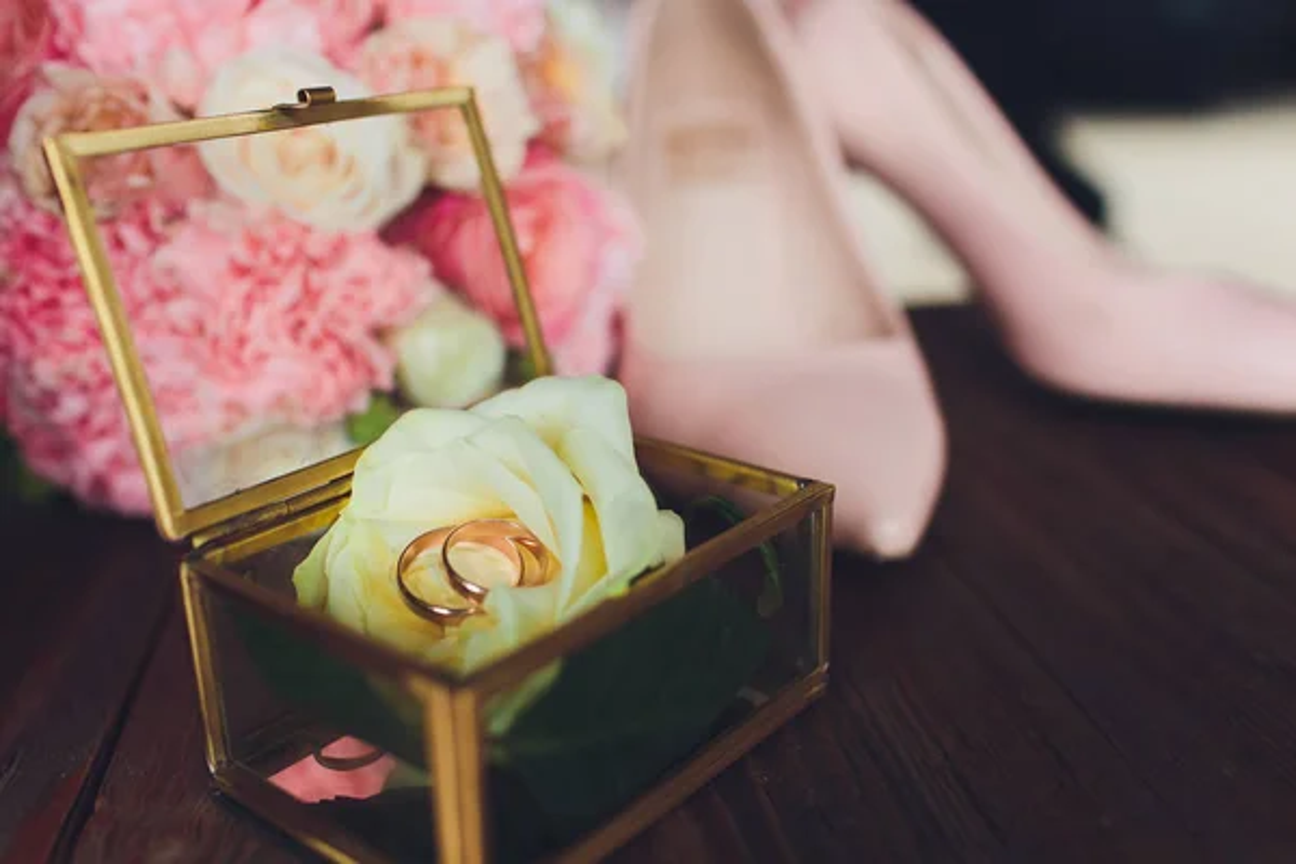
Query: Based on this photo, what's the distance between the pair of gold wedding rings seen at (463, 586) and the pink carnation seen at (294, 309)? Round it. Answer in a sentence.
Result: The real-world distance between the pair of gold wedding rings seen at (463, 586) and the pink carnation seen at (294, 309) is approximately 13 centimetres.
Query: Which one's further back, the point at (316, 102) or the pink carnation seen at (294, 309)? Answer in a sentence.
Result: In terms of distance to the camera, between the point at (316, 102) and the pink carnation seen at (294, 309) the larger belongs to the pink carnation seen at (294, 309).
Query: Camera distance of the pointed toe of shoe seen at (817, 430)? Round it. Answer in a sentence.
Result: The estimated depth of the pointed toe of shoe seen at (817, 430) from the camera is 48 centimetres.
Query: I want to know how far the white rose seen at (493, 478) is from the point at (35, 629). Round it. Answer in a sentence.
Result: A string stretched from the white rose seen at (493, 478) to the point at (35, 629) would measure 15 centimetres.
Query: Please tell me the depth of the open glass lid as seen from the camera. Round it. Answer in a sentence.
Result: Looking through the camera, the open glass lid is about 43 centimetres away.
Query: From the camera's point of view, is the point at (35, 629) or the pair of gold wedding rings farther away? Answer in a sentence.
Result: Looking at the pair of gold wedding rings and the point at (35, 629), the one further back is the point at (35, 629).
